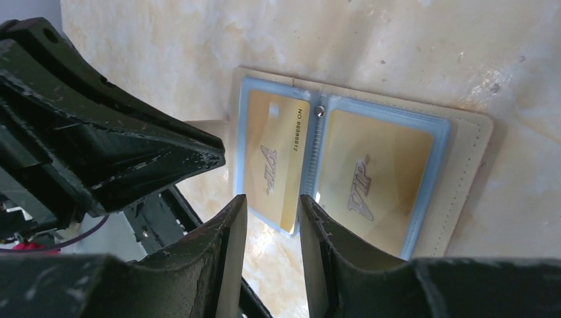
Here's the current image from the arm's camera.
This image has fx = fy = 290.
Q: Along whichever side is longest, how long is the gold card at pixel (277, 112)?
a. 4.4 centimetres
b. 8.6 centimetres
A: b
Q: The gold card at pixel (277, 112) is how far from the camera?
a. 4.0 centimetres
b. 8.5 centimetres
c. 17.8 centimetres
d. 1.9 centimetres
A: c
